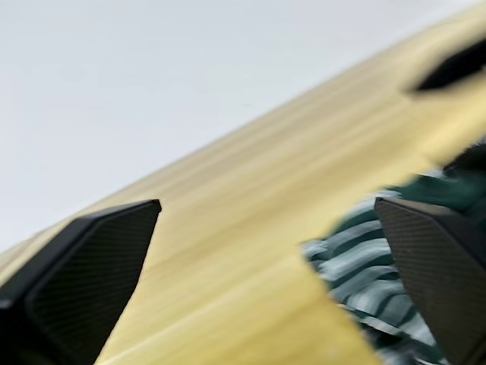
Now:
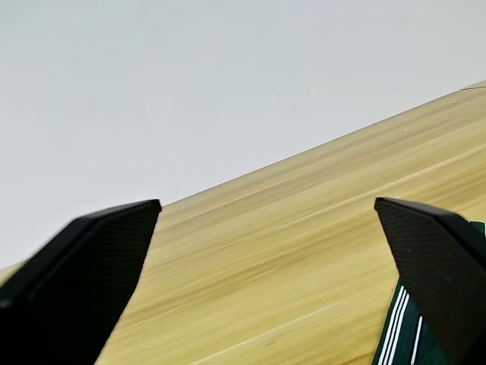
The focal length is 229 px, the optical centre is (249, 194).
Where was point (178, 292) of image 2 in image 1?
[176, 257]
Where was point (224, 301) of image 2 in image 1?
[222, 260]
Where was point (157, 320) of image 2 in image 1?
[157, 284]
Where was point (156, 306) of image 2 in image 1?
[154, 271]
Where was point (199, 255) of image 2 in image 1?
[193, 220]
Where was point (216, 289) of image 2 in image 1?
[213, 250]
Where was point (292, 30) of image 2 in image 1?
out of view
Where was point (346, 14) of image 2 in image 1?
out of view
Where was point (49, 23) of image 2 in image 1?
out of view
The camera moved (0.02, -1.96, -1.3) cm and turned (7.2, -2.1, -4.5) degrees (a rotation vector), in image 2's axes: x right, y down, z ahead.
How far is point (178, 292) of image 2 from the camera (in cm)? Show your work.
Same point in image 1: (176, 257)
Lens distortion: small
Corrected for the turn = (176, 257) rotated by (-7.2, 2.1, 4.5) degrees = (176, 282)
Parallax in y = 282 - 292 = -10 px
Pixels from centre = 282 - 194 = 88 px
Depth = (focal length × move down - pixels from centre × move ahead) / parallax = (229 × (-1.96) - 88 × (-1.3)) / (-10) = (-448.84 - (-114.4)) / (-10) = -334.44 / (-10) = 33.4 cm
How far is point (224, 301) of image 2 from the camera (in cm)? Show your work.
Same point in image 1: (222, 260)
Lens distortion: small
Corrected for the turn = (222, 260) rotated by (-7.2, 2.1, 4.5) degrees = (223, 290)
Parallax in y = 290 - 301 = -11 px
Pixels from centre = 290 - 194 = 96 px
Depth = (focal length × move down - pixels from centre × move ahead) / parallax = (229 × (-1.96) - 96 × (-1.3)) / (-11) = (-448.84 - (-124.8)) / (-11) = -324.04 / (-11) = 29.5 cm
